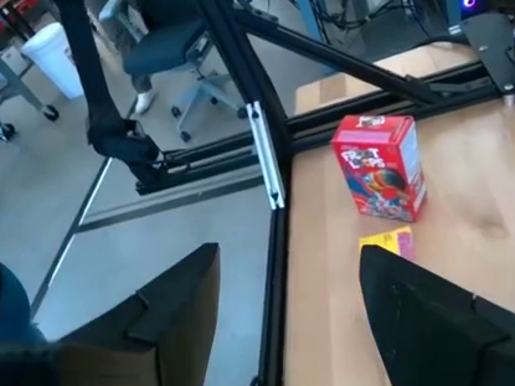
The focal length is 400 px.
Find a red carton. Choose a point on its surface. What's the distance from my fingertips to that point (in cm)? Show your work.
Where the fingertips would meet: at (295, 262), depth ~ 10.9 cm
Red carton: at (375, 140), depth ~ 39.2 cm
Ahead = object depth - fingertip depth = 39.2 - 10.9 = 28.3 cm
Right of the fingertips ~ 10.5 cm
Down from the fingertips ~ -7.0 cm
Total distance = sqrt(ahead**2 + right**2 + down**2) = sqrt(28.3**2 + 10.5**2 + (-7.0)**2) = 31.0 cm
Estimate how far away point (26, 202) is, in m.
2.94
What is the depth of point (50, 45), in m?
3.51
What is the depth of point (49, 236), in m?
2.49
